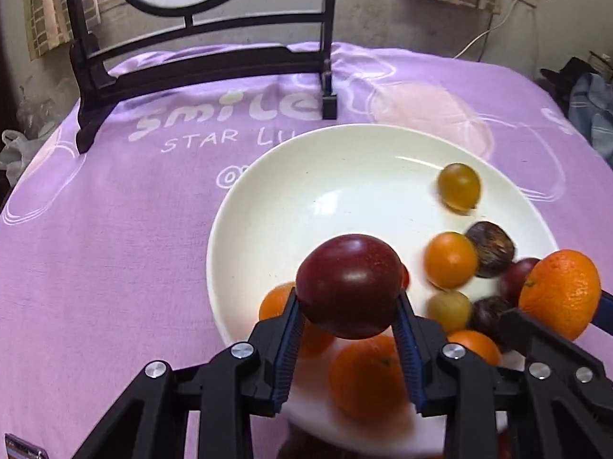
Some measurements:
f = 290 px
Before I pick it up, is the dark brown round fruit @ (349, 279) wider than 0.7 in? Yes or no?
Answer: Yes.
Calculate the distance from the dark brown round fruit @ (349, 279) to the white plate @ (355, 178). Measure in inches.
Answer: 6 in.
